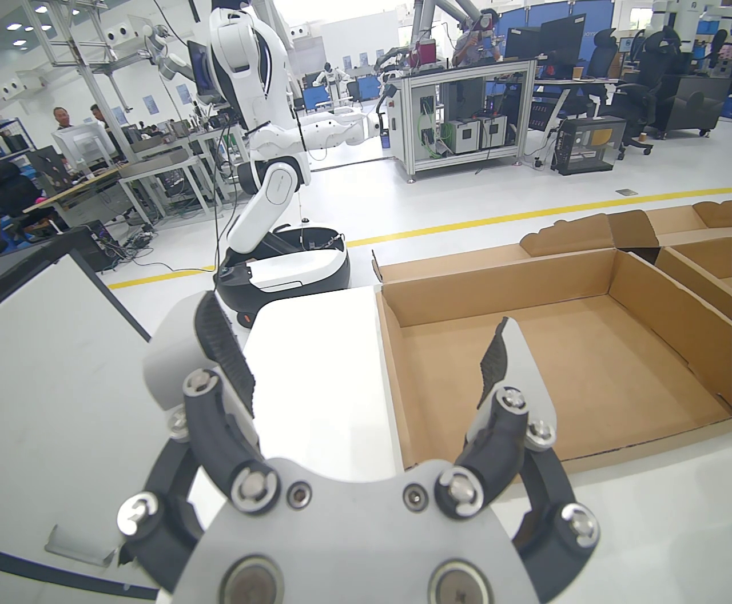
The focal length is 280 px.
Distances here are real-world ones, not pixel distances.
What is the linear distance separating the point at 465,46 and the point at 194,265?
3496 mm

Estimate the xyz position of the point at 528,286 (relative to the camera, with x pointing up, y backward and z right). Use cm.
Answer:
(2.6, -35.8, 22.8)

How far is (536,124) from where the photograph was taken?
2643 mm

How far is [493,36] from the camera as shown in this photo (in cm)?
251.6

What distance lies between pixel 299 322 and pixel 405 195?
252.3 centimetres

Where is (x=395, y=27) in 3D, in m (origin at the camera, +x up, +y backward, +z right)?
(4.235, -3.903, 0.582)

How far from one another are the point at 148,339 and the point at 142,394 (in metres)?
0.103

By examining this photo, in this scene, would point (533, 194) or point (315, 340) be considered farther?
point (533, 194)

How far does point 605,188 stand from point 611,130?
2.320 ft

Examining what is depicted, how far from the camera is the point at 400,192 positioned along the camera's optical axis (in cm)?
269.6

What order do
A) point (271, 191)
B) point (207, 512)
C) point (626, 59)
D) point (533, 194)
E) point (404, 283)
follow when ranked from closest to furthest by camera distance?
point (207, 512)
point (404, 283)
point (271, 191)
point (533, 194)
point (626, 59)

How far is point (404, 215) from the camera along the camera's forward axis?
2.320 meters

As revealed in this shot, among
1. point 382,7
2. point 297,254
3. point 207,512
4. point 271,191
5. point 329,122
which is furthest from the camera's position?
point 382,7

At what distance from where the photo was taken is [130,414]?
438 mm

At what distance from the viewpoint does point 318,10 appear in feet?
12.573

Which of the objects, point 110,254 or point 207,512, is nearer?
point 207,512

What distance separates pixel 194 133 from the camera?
316.2cm

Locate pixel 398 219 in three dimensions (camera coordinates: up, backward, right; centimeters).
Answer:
(71.4, -227.4, 34.9)

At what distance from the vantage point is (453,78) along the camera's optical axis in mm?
2409

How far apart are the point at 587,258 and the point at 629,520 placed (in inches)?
11.32

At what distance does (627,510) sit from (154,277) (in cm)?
289.7

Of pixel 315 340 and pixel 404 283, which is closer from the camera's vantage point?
pixel 404 283

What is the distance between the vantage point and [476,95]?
9.372 feet
